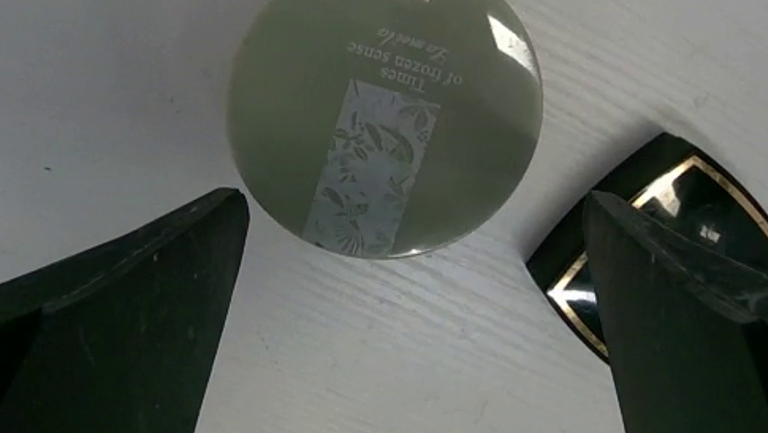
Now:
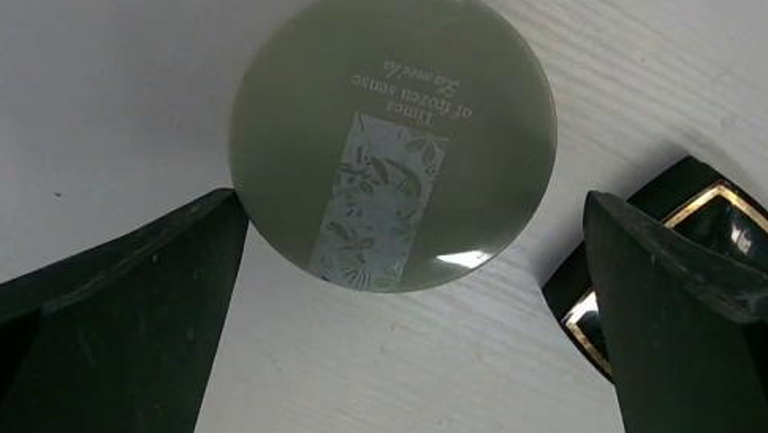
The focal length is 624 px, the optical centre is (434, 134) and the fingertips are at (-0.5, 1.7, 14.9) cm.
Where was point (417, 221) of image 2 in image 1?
[409, 186]
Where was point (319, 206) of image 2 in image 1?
[314, 172]
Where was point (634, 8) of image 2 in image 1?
out of view
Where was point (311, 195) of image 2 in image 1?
[306, 161]
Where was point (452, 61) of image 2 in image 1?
[442, 29]
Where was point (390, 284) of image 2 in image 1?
[382, 250]
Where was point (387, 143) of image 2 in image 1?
[381, 109]
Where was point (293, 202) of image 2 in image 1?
[289, 167]
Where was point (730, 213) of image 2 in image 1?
[704, 182]
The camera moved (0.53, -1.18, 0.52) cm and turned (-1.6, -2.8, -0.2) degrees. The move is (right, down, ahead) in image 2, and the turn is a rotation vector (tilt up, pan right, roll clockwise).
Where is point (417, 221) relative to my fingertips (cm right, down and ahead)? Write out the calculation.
Same point in image 1: (409, 186)
Lens distortion: small
Corrected for the turn = (409, 186) rotated by (1.6, 2.8, 0.2) degrees = (439, 168)
Shift in y = 168 - 221 = -53 px
Pixels from centre = 168 - 134 = 34 px
Depth = (focal length · move down - pixels from centre · move ahead) / shift = (624 · (-1.18) - 34 · 0.52) / (-53) = (-736.32 - 17.68) / (-53) = -754 / (-53) = 14.2 cm
Right of the camera = (x - centre x) · depth / focal length = (417 - 434) · 14.2 / 624 = -0.4 cm
Down from the camera = (y - centre y) · depth / focal length = (221 - 134) · 14.2 / 624 = 2.0 cm
From the fingertips = (right, down, depth) - fingertips = (-0.4, 2.0, 14.2) - (-0.5, 1.7, 14.9) = (0.1, 0.3, -0.7) cm
Between the fingers? yes
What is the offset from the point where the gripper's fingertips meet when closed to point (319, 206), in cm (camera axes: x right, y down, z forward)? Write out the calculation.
Same point in image 1: (314, 172)
Lens distortion: small
Corrected for the turn = (314, 172) rotated by (1.6, 2.8, 0.2) degrees = (345, 154)
Shift in y = 154 - 206 = -52 px
Pixels from centre = 154 - 134 = 20 px
Depth = (focal length · move down - pixels from centre · move ahead) / shift = (624 · (-1.18) - 20 · 0.52) / (-52) = (-736.32 - 10.4) / (-52) = -746.72 / (-52) = 14.4 cm
Right of the camera = (x - centre x) · depth / focal length = (319 - 434) · 14.4 / 624 = -2.7 cm
Down from the camera = (y - centre y) · depth / focal length = (206 - 134) · 14.4 / 624 = 1.7 cm
From the fingertips = (right, down, depth) - fingertips = (-2.7, 1.7, 14.4) - (-0.5, 1.7, 14.9) = (-2.2, 0.0, -0.5) cm
Between the fingers? maybe
